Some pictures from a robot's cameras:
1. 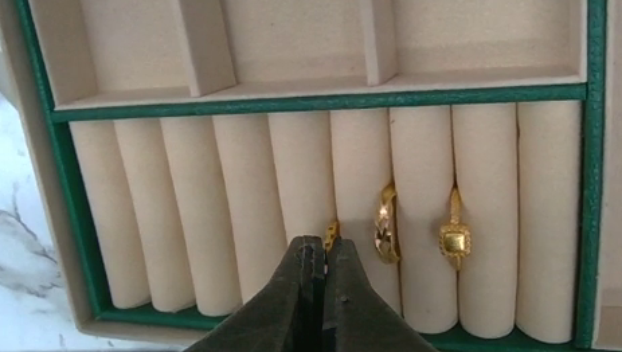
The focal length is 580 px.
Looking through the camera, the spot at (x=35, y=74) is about one hundred seventy-one millimetres away.
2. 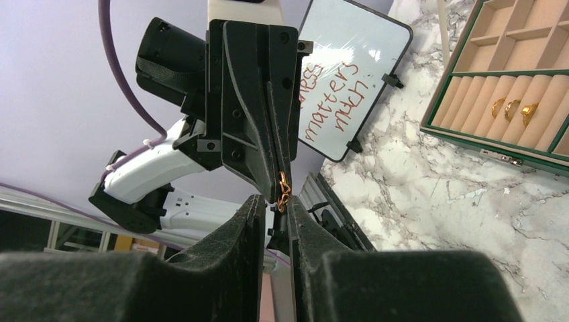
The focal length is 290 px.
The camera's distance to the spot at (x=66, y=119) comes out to six hundred sixty-seven millimetres.
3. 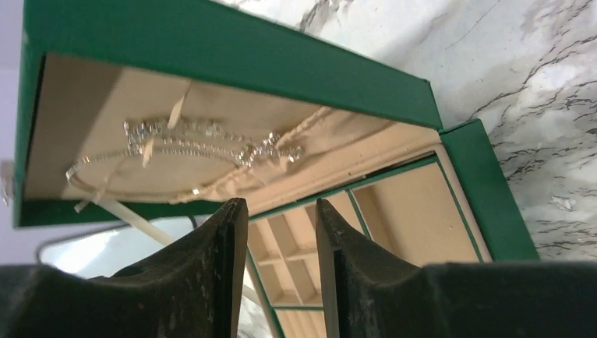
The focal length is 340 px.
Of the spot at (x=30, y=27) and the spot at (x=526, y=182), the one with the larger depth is the spot at (x=526, y=182).
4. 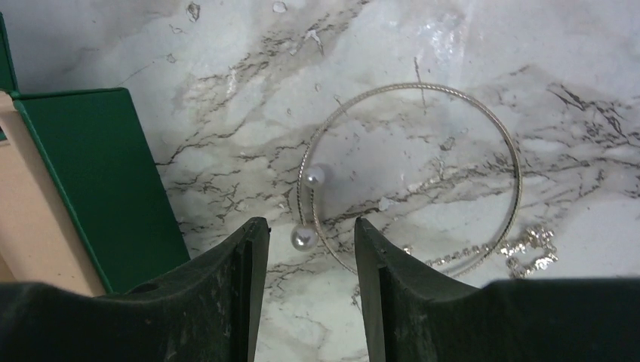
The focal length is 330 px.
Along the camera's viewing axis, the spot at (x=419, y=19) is one hundred forty-five millimetres out.
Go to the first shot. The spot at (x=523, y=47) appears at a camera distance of one hundred thirty-six millimetres.
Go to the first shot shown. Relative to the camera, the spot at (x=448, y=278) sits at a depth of one hundred forty-nine millimetres.
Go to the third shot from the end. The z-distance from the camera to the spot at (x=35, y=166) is six hundred eighty-six millimetres.
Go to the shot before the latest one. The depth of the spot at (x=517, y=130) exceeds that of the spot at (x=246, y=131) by twenty-nine millimetres.
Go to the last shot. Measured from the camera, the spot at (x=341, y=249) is one hundred eighty-seven millimetres away.
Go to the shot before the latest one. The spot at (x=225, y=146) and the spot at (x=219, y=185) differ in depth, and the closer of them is the spot at (x=225, y=146).
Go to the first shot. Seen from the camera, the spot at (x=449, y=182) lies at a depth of one hundred forty-one millimetres.
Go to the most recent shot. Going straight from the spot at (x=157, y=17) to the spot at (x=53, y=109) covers sixty-four millimetres.
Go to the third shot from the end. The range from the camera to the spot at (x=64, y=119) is six hundred sixty-seven millimetres.
